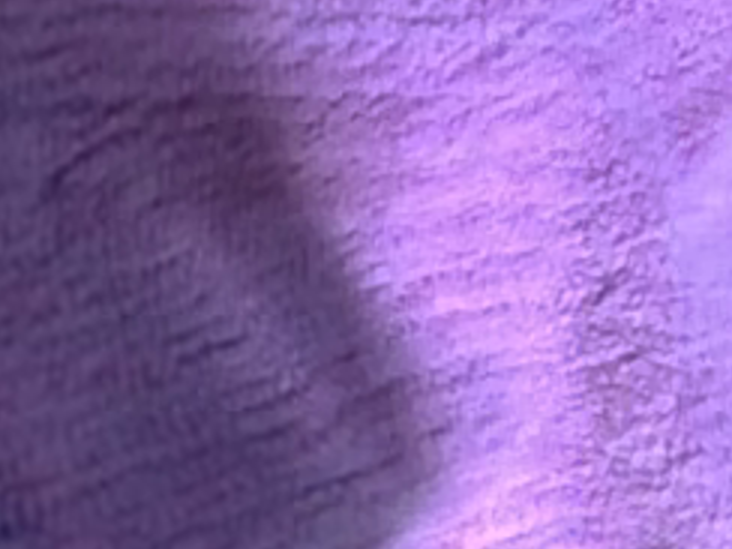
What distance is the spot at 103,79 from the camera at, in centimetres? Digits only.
9.5
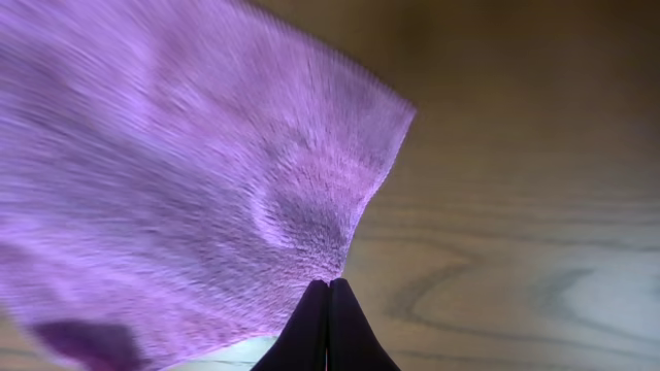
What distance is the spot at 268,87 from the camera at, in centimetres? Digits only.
17.1
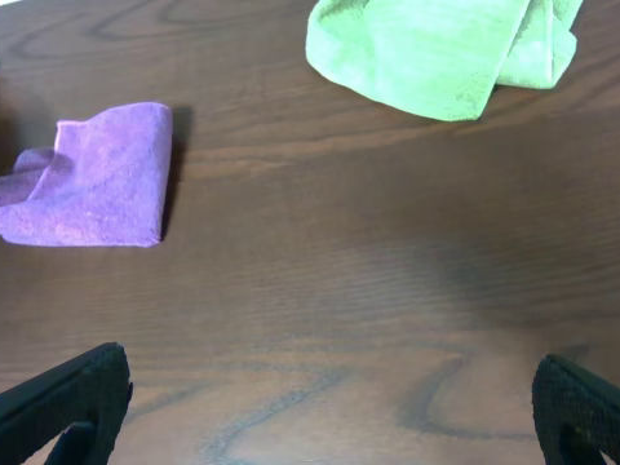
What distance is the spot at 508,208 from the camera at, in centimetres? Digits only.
30.8
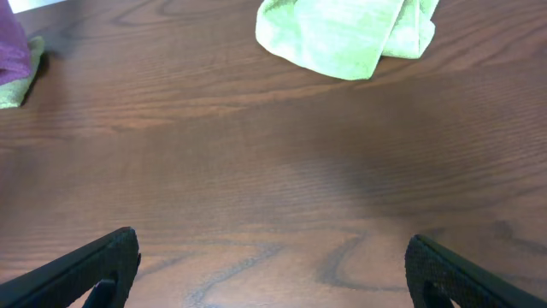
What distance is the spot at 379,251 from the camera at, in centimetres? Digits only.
27.1
